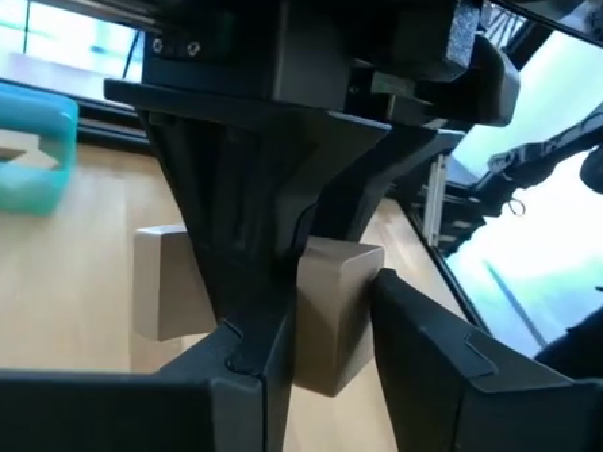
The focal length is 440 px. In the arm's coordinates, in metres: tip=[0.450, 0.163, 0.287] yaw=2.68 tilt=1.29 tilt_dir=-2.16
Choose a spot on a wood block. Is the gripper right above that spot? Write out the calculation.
Wood block: pixel (338, 264)
Going straight down, the gripper lands at: (333, 289)
Gap right in the image ≈ -0.009 m
Gap up in the image ≈ -0.010 m (measured parallel to the ground, though from here the point appears above the landing spot)
Image right, in the arm's axes = (cos(yaw), sin(yaw)) = (cos(2.68), sin(2.68)) = (-0.895, 0.445)
Image up, in the arm's axes = (-sin(yaw), cos(yaw)) = (-0.445, -0.895)
Move = gap right * image right + gap up * image up = -0.009 * (-0.895, 0.445) + (-0.010) * (-0.445, -0.895) = (0.013, 0.005) m
Goal = tip + move = (0.450, 0.163) + (0.013, 0.005) = (0.463, 0.168) m
Length of the move = sqrt(0.013^2 + 0.005^2) = 0.014 m
Lined up (within 0.02 m)? 0.014 < 0.02, so yes
